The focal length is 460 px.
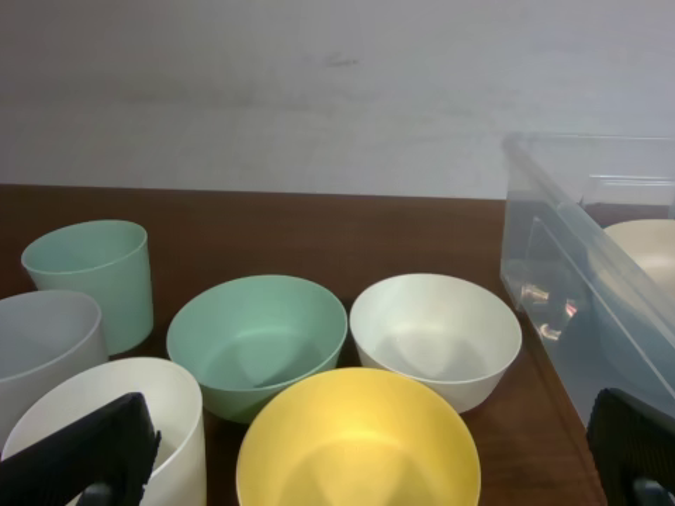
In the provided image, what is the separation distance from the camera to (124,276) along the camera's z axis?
1.098ft

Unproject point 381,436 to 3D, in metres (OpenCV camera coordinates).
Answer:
(0.028, 0.114, 0.282)

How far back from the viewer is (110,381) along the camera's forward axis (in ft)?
0.762

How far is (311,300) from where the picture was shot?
0.361m

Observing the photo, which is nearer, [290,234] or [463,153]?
[290,234]

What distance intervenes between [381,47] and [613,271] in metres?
0.410

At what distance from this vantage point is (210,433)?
0.984 feet

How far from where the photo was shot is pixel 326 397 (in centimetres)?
27.4

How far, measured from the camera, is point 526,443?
28.4cm

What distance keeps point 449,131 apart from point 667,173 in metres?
0.252

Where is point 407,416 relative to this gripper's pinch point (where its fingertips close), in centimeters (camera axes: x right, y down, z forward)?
(3.5, 6.4, 17.6)

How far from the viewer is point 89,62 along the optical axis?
0.568 m

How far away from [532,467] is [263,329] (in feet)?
0.718

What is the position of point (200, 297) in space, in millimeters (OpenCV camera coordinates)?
(-99, 32, 342)

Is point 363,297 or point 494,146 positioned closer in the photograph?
point 363,297

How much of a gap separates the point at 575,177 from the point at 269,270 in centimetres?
31.0

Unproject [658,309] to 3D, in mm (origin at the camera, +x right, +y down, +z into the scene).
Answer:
(138, 25, 184)

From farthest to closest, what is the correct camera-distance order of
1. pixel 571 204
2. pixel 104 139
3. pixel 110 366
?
pixel 104 139 > pixel 571 204 > pixel 110 366

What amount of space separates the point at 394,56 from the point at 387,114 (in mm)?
68

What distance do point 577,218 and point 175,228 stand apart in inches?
17.16

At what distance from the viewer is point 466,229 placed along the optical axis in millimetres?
542

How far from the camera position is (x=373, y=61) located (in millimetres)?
539

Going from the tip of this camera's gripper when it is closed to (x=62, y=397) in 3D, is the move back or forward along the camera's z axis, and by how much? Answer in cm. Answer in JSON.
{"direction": "forward", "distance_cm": 12.5}

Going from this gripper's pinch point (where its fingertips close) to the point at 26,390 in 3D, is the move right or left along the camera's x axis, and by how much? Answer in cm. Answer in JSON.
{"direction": "left", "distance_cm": 15.8}

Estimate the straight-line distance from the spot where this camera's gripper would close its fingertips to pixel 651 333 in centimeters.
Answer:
16.7

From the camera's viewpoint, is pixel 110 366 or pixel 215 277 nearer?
pixel 110 366

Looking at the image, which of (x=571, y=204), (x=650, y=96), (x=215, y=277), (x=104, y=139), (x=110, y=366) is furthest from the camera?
(x=104, y=139)
